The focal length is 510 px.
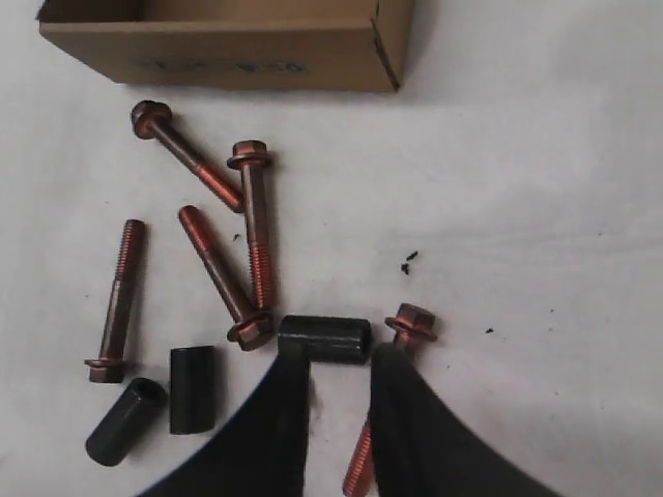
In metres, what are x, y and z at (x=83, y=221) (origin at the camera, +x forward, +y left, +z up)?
(0.247, 0.122, 0.002)

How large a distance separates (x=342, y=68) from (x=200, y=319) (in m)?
0.121

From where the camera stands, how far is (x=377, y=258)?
20.7cm

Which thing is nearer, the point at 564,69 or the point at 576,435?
the point at 576,435

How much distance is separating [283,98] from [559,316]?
0.146 metres

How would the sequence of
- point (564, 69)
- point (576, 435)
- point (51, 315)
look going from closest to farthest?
point (576, 435) < point (564, 69) < point (51, 315)

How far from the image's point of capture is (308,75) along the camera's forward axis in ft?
0.681

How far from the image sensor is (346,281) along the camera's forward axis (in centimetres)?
20.9

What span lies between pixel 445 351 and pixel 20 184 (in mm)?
224

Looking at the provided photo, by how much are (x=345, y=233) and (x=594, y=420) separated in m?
0.113

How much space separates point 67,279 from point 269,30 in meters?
0.156

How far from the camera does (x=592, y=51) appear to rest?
201mm

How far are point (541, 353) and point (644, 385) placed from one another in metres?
0.034

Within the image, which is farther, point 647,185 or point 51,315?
point 51,315

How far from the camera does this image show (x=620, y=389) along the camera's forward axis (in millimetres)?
178

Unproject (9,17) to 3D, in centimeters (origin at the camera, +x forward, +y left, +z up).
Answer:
(28.6, 18.3, 11.7)

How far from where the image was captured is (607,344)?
18.1cm

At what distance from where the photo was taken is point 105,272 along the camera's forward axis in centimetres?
23.8

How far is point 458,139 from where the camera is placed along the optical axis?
0.208 m

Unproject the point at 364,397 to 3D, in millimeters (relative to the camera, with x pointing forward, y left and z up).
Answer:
(198, -10, -67)

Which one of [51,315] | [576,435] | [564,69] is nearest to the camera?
[576,435]

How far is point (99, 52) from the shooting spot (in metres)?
0.212
